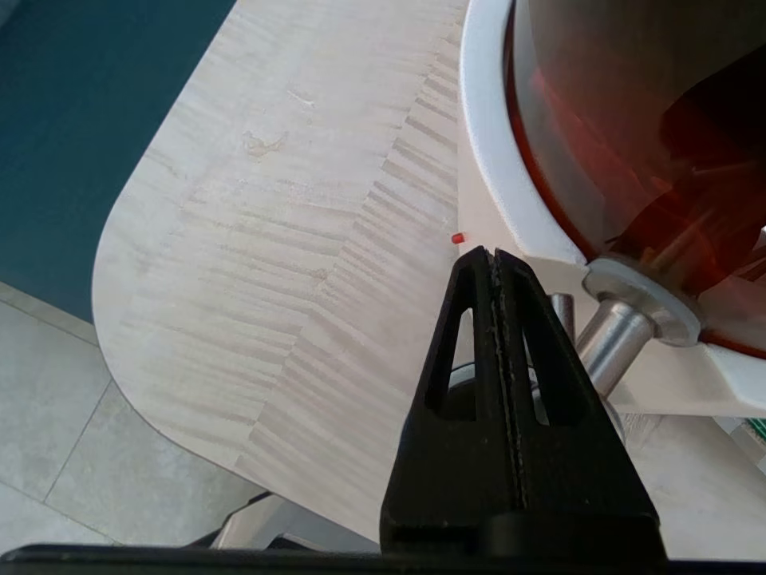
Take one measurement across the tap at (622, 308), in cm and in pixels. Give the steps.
Real size ~ 2.5 cm
Endpoints: (593, 260), (644, 345)
Size in pixels = sqrt((644 - 593)**2 + (345 - 260)**2) = 99 px
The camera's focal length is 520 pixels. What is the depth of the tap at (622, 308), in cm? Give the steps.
Distance from the camera = focal length * real size / size in pixels = 520 * 2.5 / 99 = 13.1 cm
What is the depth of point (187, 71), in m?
0.750
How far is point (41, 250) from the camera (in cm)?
70.5
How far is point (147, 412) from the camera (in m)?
0.370
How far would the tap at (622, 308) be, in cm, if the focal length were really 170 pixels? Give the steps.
Distance from the camera = focal length * real size / size in pixels = 170 * 2.5 / 99 = 4.3 cm
